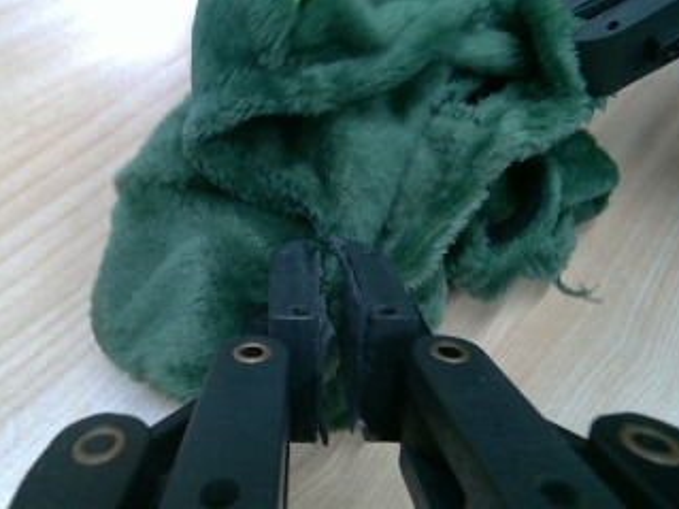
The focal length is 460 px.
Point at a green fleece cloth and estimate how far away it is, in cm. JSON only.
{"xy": [382, 116], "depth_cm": 12.2}
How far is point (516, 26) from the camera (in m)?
0.118
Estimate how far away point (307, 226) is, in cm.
10.4
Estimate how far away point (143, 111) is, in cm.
19.1
